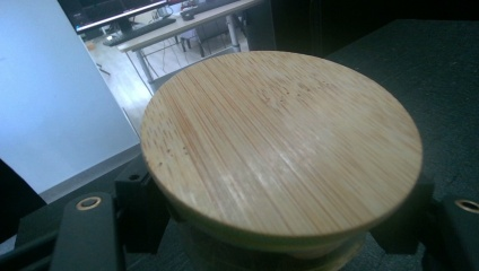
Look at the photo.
Operator: Width of the bamboo lid near <281, 147> please. Measure in cm.
Robot: That'd be about 7.3 centimetres.
Operator: Depth of the bamboo lid near <281, 147> from the viewer? Measure in cm.
Robot: The camera is 6.6 centimetres from the bamboo lid near <281, 147>.
